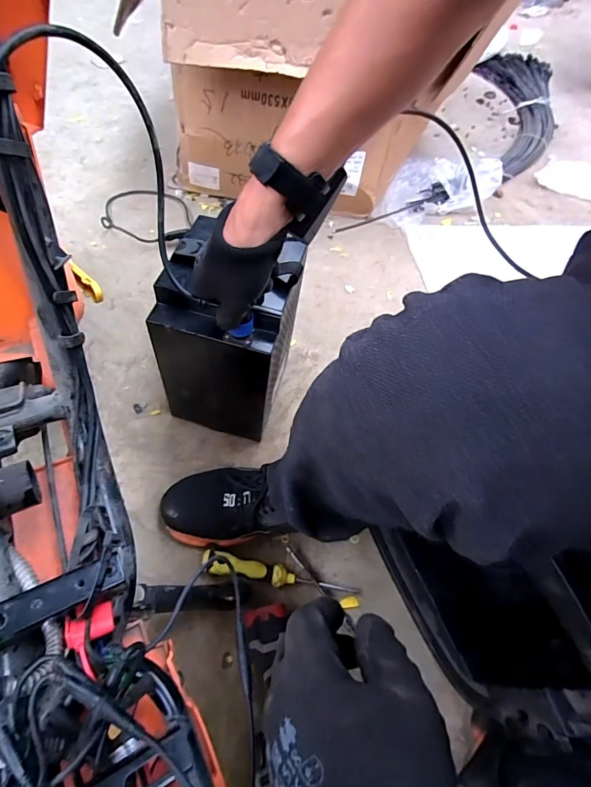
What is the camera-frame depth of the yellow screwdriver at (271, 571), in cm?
51.7
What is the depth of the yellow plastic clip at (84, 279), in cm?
54.4
